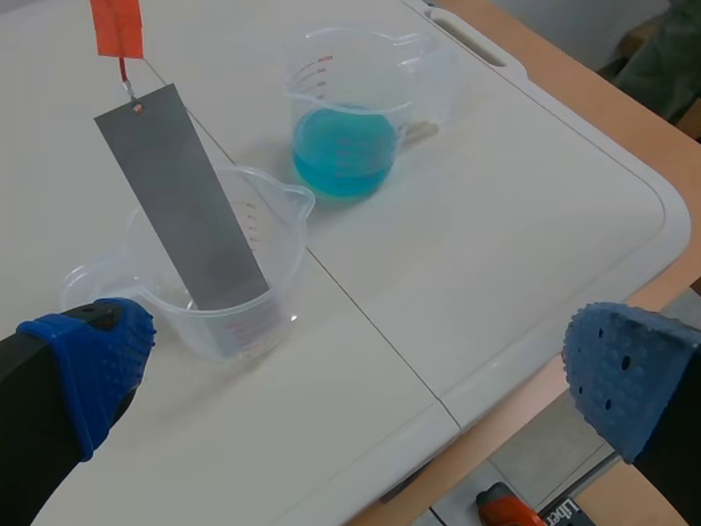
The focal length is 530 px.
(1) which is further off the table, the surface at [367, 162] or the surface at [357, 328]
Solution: the surface at [367, 162]
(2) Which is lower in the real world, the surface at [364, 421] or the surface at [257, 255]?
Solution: the surface at [364, 421]
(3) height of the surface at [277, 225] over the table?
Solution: 6.3 centimetres
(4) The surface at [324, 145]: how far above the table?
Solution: 4.9 centimetres
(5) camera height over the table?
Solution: 30.0 centimetres
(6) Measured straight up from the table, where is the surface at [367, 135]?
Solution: 6.1 centimetres
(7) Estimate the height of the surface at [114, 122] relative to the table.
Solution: 11.9 centimetres
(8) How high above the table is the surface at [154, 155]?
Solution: 10.2 centimetres
